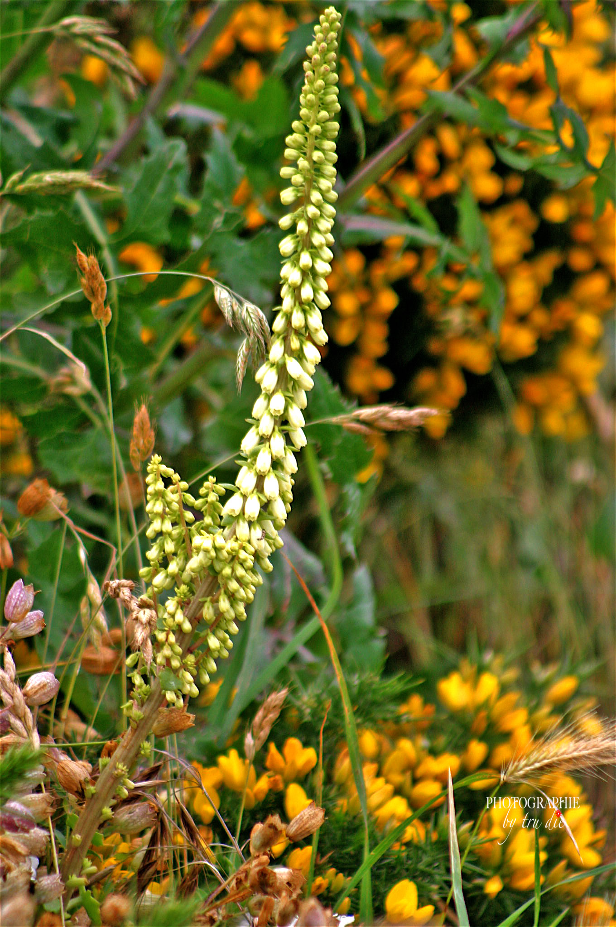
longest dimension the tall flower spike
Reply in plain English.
It measures roughly 16.8 cm.

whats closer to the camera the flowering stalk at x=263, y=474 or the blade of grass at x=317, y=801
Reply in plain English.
It's the flowering stalk.

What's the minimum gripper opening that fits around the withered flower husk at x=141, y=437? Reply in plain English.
Somewhere near 0.8 cm.

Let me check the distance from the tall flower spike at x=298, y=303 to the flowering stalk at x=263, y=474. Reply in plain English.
About 5.3 cm apart.

